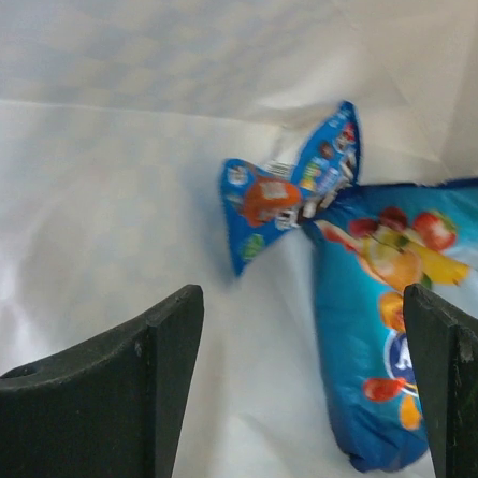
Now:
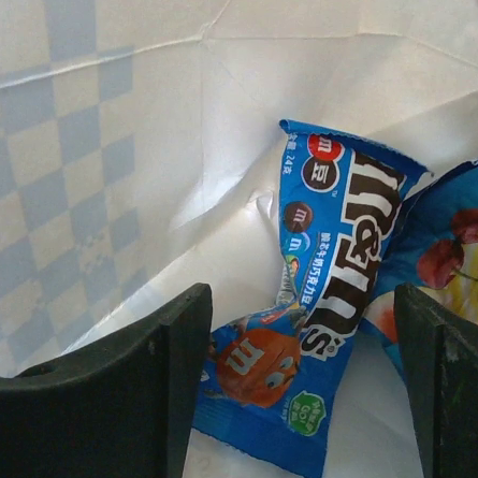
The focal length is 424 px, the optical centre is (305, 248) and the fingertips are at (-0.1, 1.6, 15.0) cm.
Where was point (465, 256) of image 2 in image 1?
[378, 231]
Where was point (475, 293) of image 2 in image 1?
[378, 248]
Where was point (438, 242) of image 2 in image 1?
[366, 218]
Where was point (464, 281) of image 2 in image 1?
[373, 241]
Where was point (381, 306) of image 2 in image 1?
[325, 226]
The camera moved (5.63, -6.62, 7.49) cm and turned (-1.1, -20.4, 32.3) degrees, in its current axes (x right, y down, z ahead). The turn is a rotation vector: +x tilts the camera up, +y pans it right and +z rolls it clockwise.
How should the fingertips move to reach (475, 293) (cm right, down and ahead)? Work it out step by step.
In image 1: (378, 248)
Lens distortion: small
Corrected for the turn = (378, 248) rotated by (1.1, 20.4, -32.3) degrees = (527, 150)
Shift in y = 150 - 293 = -143 px
Pixels from centre = 150 - 248 = -98 px
Depth = (focal length · move down - pixels from centre · move ahead) / shift = (424 · (-6.62) - (-98) · 7.49) / (-143) = (-2806.88 - (-734.02)) / (-143) = -2072.86 / (-143) = 14.5 cm
Right of the camera = (x - centre x) · depth / focal length = (475 - 305) · 14.5 / 424 = 5.8 cm
Down from the camera = (y - centre y) · depth / focal length = (293 - 248) · 14.5 / 424 = 1.5 cm
From the fingertips = (right, down, depth) - fingertips = (5.8, 1.5, 14.5) - (-0.1, 1.6, 15.0) = (5.9, -0.1, -0.5) cm
Between the fingers? no
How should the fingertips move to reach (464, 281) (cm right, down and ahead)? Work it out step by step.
In image 1: (373, 241)
Lens distortion: small
Corrected for the turn = (373, 241) rotated by (1.1, 20.4, -32.3) degrees = (517, 147)
Shift in y = 147 - 281 = -134 px
Pixels from centre = 147 - 248 = -101 px
Depth = (focal length · move down - pixels from centre · move ahead) / shift = (424 · (-6.62) - (-101) · 7.49) / (-134) = (-2806.88 - (-756.49)) / (-134) = -2050.39 / (-134) = 15.3 cm
Right of the camera = (x - centre x) · depth / focal length = (464 - 305) · 15.3 / 424 = 5.7 cm
Down from the camera = (y - centre y) · depth / focal length = (281 - 248) · 15.3 / 424 = 1.2 cm
From the fingertips = (right, down, depth) - fingertips = (5.7, 1.2, 15.3) - (-0.1, 1.6, 15.0) = (5.8, -0.4, 0.3) cm
Between the fingers? no
